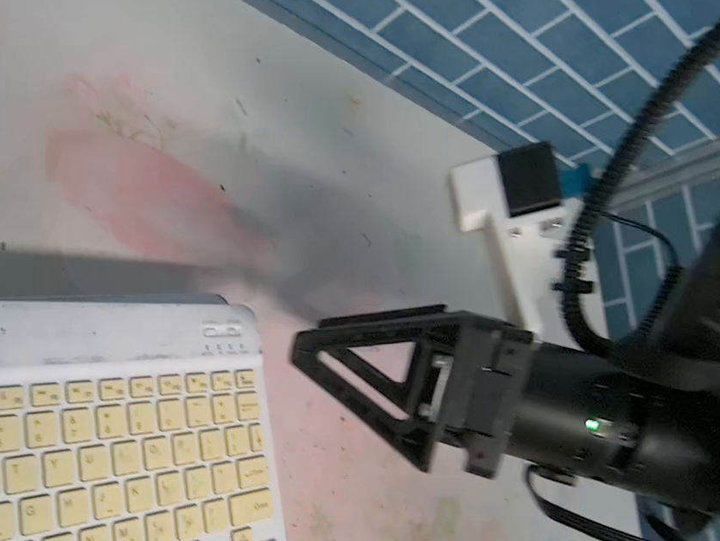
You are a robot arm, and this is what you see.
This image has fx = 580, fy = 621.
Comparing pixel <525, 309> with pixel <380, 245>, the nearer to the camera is pixel <525, 309>.
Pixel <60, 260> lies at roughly 0.295 m from the camera.
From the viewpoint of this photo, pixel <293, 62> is 0.495 m away.
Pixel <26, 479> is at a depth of 0.208 m.
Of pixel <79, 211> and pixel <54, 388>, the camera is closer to pixel <54, 388>.
